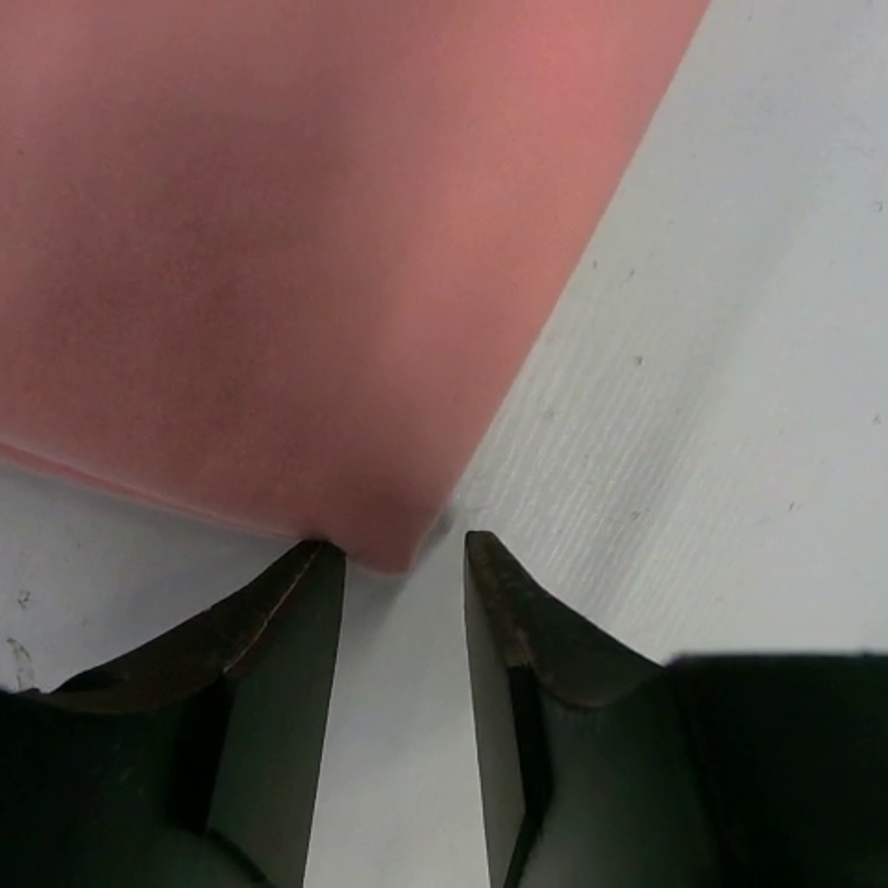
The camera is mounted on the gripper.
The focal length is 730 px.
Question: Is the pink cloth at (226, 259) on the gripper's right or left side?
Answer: left

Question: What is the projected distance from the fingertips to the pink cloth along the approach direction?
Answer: 2.2 centimetres

